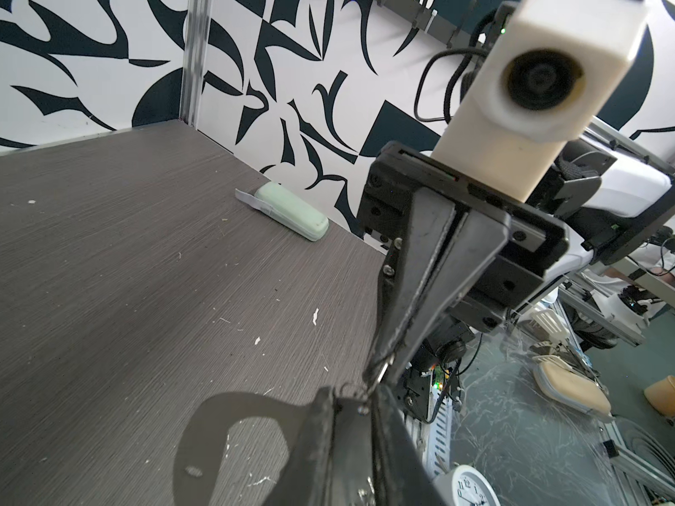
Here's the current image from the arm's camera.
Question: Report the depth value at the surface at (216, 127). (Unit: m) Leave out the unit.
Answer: 0.813

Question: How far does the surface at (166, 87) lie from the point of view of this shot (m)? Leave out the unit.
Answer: 0.714

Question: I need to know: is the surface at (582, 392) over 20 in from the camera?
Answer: Yes.

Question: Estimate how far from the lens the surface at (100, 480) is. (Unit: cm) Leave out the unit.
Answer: 28.7

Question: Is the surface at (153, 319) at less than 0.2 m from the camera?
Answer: No.

